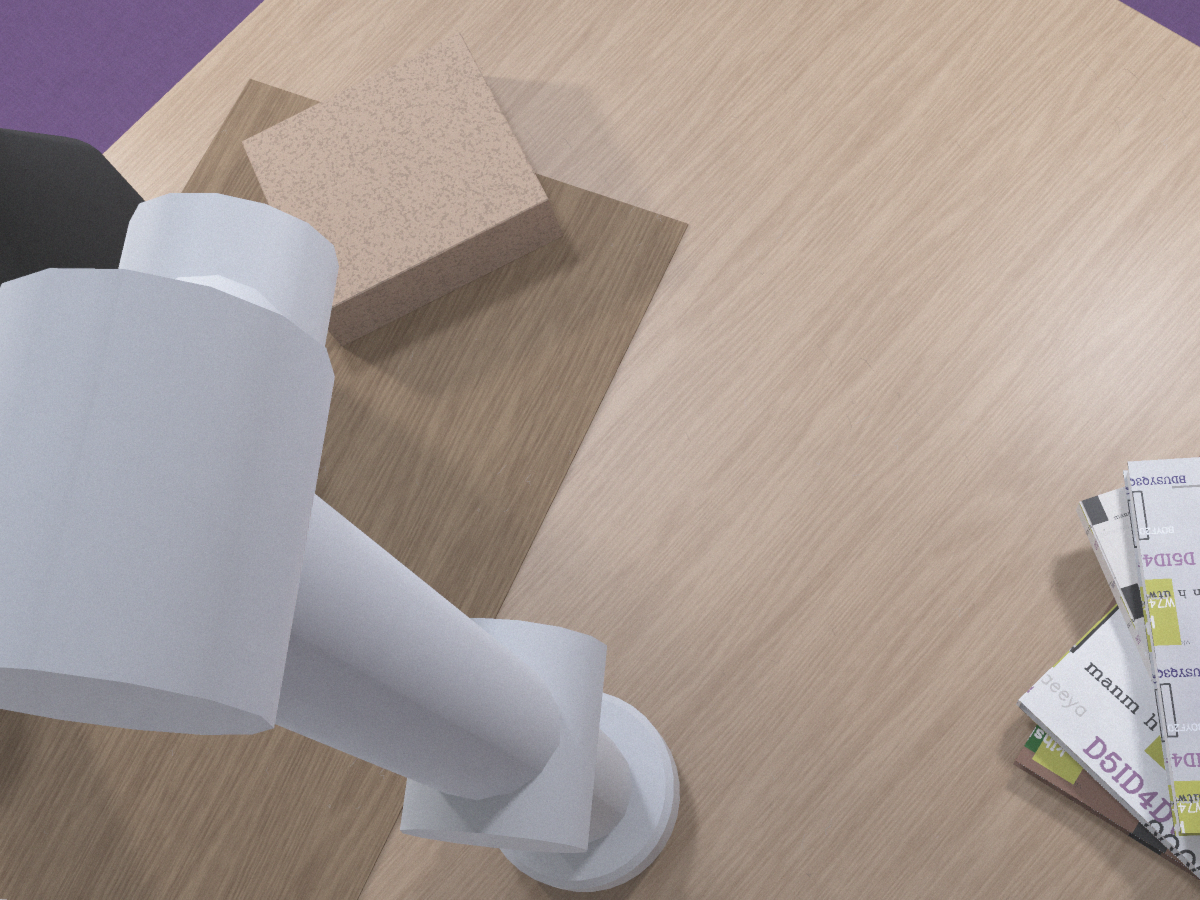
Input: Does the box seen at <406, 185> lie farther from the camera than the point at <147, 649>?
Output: Yes.
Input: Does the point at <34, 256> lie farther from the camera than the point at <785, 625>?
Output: No.
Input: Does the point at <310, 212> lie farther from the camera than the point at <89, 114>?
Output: No.
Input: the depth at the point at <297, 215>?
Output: 91.1 cm.
